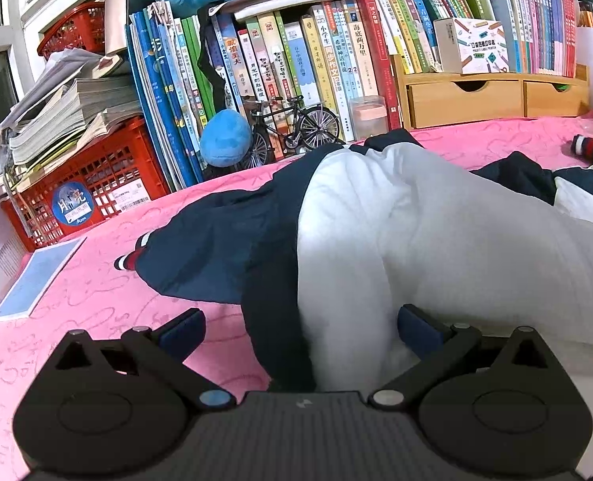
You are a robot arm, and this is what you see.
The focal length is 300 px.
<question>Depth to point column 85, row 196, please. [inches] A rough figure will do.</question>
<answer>That's 15 inches.</answer>
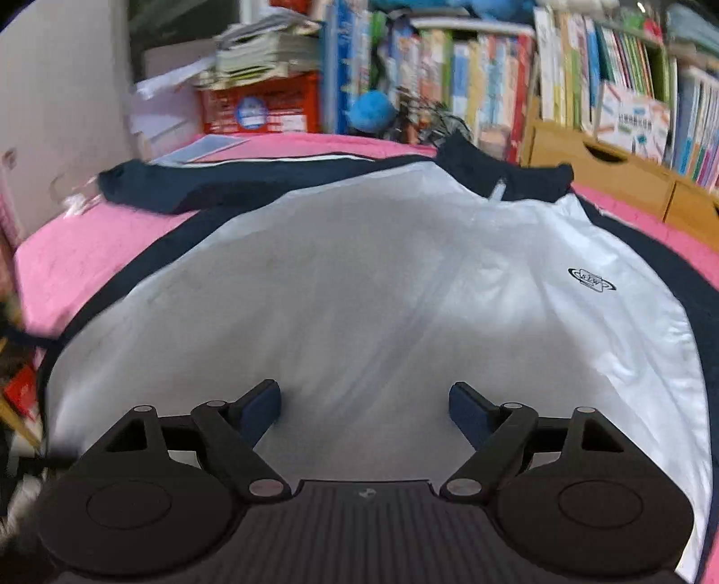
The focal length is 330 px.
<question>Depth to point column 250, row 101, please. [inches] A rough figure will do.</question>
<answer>That's 23 inches.</answer>
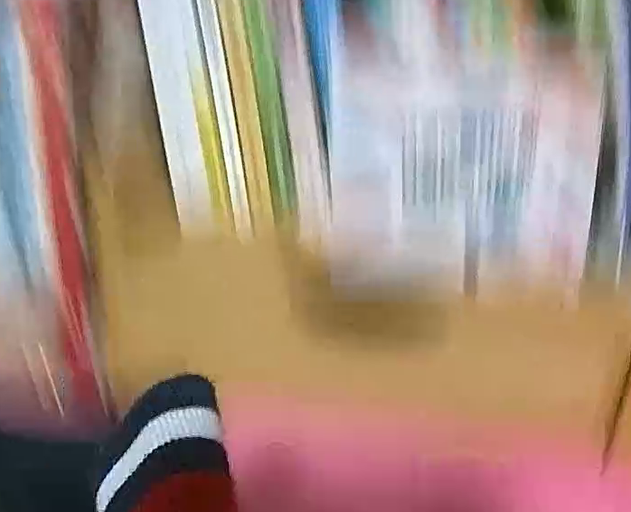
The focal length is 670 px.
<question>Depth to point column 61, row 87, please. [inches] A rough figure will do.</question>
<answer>That's 11 inches.</answer>
